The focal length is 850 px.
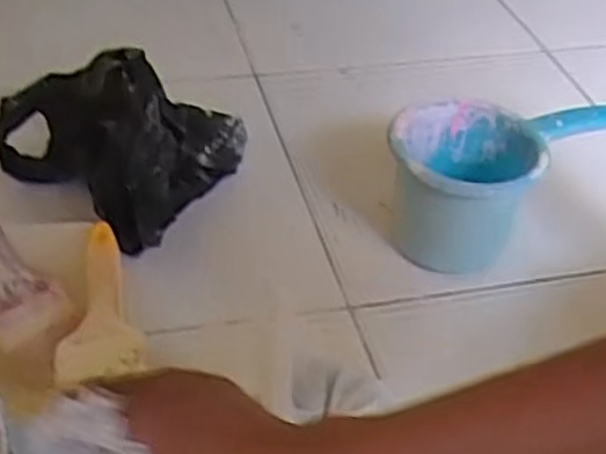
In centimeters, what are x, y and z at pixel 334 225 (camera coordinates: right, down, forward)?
(3.2, -0.2, 86.1)

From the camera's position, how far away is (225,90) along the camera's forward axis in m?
0.978

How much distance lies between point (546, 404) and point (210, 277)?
476mm

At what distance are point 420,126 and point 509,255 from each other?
0.184 metres

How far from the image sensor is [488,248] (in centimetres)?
90.0

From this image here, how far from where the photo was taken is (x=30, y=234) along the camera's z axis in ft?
2.283

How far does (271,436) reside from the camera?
0.351 meters

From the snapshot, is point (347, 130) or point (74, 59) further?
point (74, 59)

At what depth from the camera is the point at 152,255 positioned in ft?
2.514

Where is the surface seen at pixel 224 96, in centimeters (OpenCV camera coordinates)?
(-9.0, -14.8, 96.1)

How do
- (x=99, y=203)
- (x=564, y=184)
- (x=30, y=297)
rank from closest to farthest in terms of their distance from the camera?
(x=30, y=297)
(x=99, y=203)
(x=564, y=184)

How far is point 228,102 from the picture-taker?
95.1 centimetres

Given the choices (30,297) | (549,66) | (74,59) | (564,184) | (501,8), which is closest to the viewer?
(30,297)

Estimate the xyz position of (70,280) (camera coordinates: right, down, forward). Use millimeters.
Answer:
(-191, 44, 689)

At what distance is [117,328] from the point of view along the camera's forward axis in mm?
595

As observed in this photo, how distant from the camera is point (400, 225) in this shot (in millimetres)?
895

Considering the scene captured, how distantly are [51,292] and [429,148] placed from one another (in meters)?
0.395

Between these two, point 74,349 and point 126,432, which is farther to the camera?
point 74,349

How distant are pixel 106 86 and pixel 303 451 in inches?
19.58

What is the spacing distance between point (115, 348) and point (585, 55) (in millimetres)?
860

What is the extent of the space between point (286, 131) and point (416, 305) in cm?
28.7

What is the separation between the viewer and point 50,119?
2.959 feet

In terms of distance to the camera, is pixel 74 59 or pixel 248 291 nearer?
pixel 248 291
